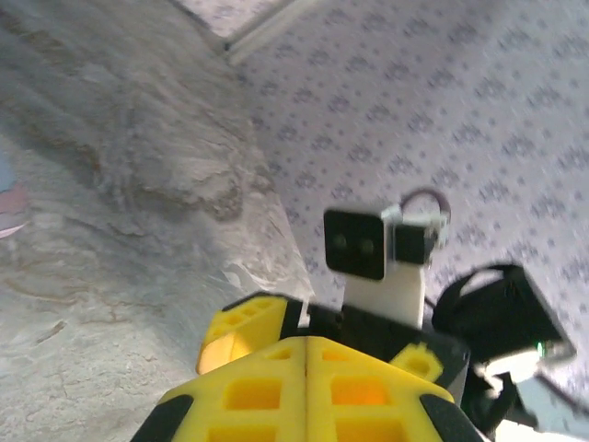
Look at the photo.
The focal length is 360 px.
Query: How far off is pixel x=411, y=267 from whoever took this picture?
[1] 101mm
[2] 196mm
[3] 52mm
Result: 2
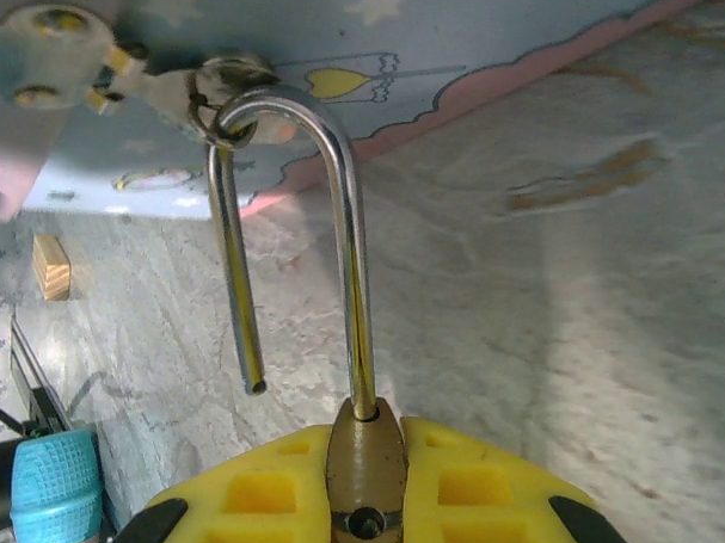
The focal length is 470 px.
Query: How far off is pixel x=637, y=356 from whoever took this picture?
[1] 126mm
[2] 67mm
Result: 2
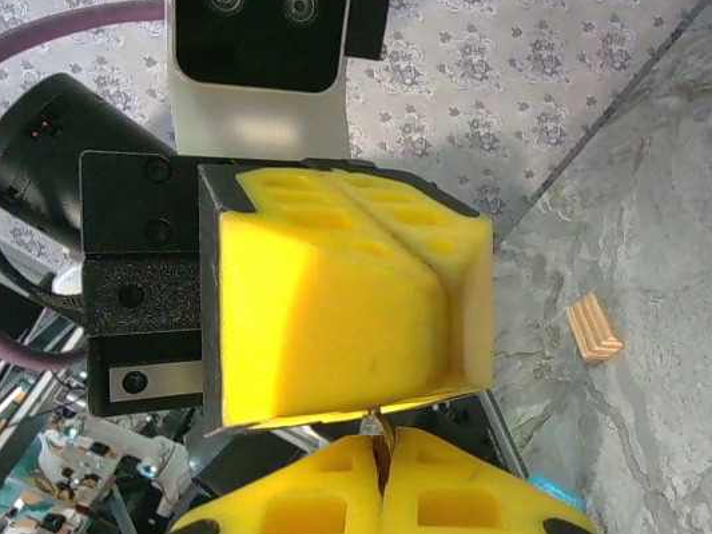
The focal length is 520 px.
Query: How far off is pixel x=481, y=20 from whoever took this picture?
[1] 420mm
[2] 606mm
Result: 2
